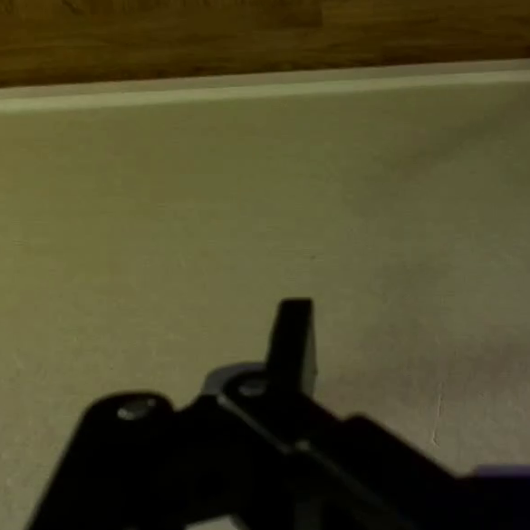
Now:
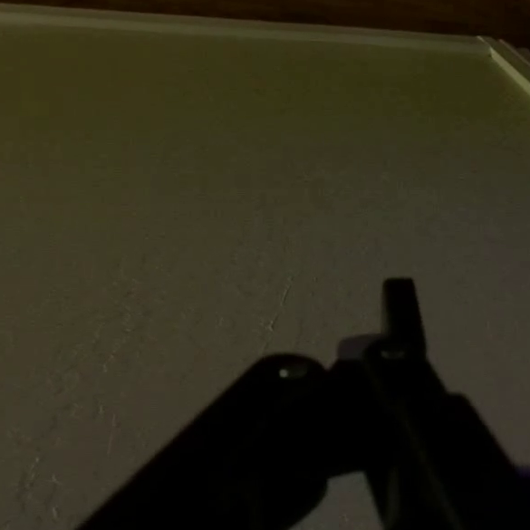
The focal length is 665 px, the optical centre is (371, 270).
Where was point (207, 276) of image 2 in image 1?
[369, 387]
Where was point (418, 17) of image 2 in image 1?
[515, 44]
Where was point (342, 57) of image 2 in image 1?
[446, 102]
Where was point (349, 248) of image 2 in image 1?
[484, 345]
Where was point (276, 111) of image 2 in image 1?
[396, 183]
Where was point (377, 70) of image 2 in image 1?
[481, 114]
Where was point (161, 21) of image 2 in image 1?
[276, 83]
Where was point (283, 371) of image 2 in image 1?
on the gripper
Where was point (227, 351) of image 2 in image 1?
hidden
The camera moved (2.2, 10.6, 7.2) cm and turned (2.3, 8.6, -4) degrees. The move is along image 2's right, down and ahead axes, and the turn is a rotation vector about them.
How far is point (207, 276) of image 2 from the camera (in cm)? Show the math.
Same point in image 1: (369, 387)
Lens distortion: small
Corrected for the turn = (369, 387) rotated by (-2.3, -8.6, 4) degrees = (259, 412)
Disparity in y = 412 - 276 = 136 px
Pixels from centre = 412 - 270 = 142 px
Depth = (focal length * move down - pixels from centre * move ahead) / disparity = (665 * 10.6 - 142 * 7.2) / 136 = (7049 - 1022.4) / 136 = 6026.6 / 136 = 44.3 cm
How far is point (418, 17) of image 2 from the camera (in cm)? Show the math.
Same point in image 1: (515, 44)
Lens distortion: small
Corrected for the turn = (515, 44) rotated by (-2.3, -8.6, 4) degrees = (426, 85)
Disparity in y = 85 - 17 = 68 px
Pixels from centre = 85 - 270 = -185 px
Depth = (focal length * move down - pixels from centre * move ahead) / disparity = (665 * 10.6 - (-185) * 7.2) / 68 = (7049 - (-1332)) / 68 = 8381 / 68 = 123.2 cm
